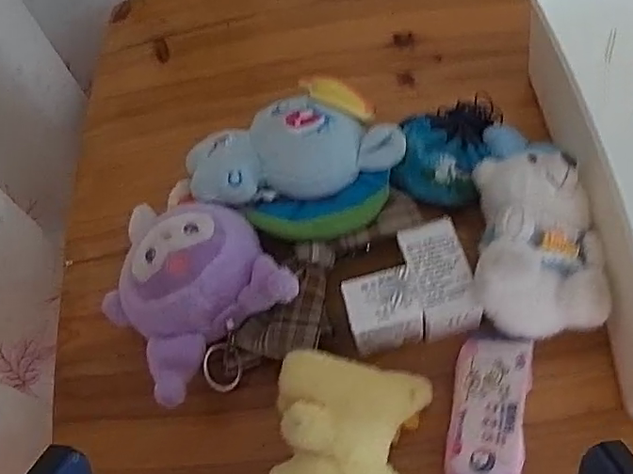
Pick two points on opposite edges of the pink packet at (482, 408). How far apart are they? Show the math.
Physical size: about 3.9 cm
Opposite edges: (451, 406), (525, 412)
Apparent size = sqrt((525 - 451)^2 + (412 - 406)^2) = 74 px
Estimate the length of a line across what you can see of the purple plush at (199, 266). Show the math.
Physical size: about 8.9 cm
Opposite edges: (133, 329), (246, 223)
Apparent size = sqrt((246 - 133)^2 + (329 - 223)^2) = 155 px
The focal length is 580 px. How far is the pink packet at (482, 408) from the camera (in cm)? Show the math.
Depth = focal length * physical size / apparent size = 580 * 3.9 / 74 = 30.6 cm
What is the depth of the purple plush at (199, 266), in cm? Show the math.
Depth = focal length * physical size / apparent size = 580 * 8.9 / 155 = 33.3 cm
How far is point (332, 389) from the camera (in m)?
0.285
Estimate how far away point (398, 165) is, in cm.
36.6
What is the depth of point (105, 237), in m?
0.408
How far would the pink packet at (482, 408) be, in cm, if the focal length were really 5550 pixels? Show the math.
Depth = focal length * physical size / apparent size = 5550 * 3.9 / 74 = 292.5 cm
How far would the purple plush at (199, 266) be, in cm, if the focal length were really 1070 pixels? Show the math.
Depth = focal length * physical size / apparent size = 1070 * 8.9 / 155 = 61.4 cm
